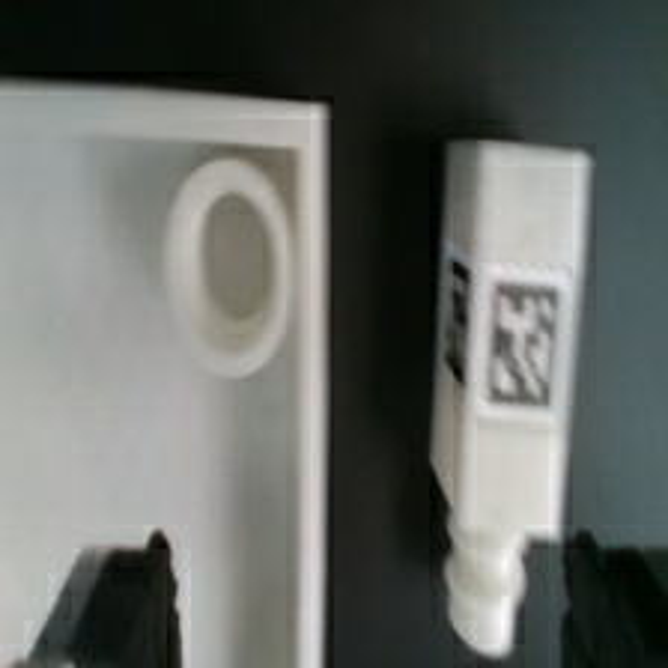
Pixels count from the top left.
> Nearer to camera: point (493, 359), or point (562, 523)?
In this photo, of point (493, 359) and point (562, 523), the one closer to the camera is point (493, 359).
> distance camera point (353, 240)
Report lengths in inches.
Judging by eye, point (353, 240) is 6.3 inches from the camera.
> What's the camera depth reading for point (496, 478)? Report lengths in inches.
The estimated depth of point (496, 478) from the camera is 5.6 inches.
